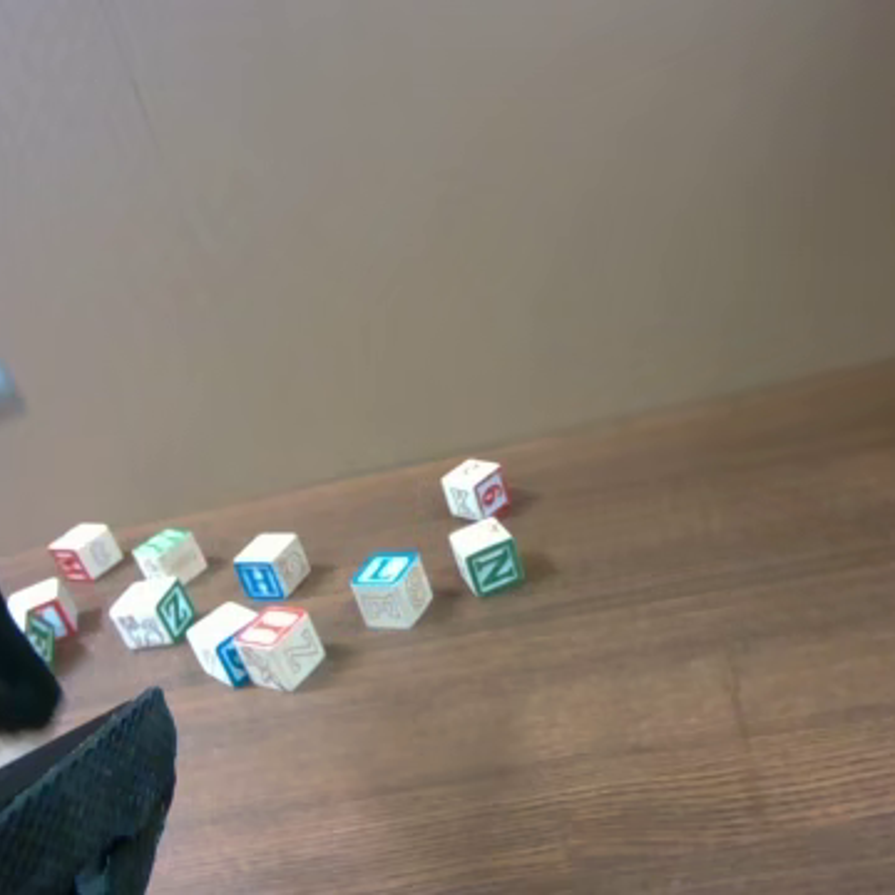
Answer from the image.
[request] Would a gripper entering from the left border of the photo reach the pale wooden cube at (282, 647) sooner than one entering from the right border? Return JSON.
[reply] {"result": "yes"}
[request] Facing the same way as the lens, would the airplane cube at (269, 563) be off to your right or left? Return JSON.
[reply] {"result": "left"}
